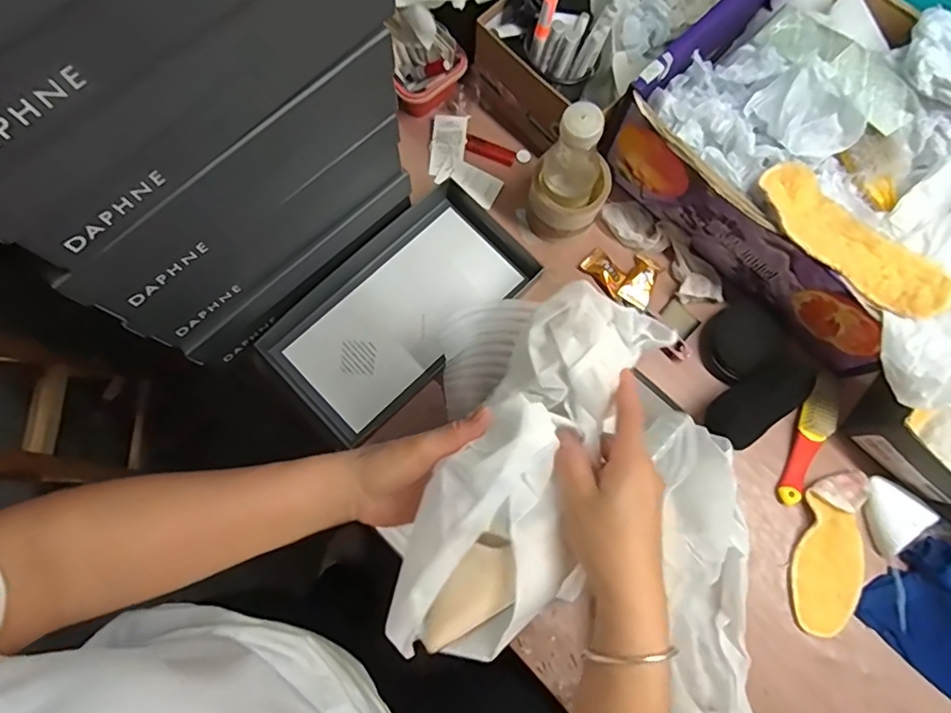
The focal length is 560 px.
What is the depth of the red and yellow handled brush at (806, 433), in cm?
63.7
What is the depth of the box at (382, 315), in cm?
68.0
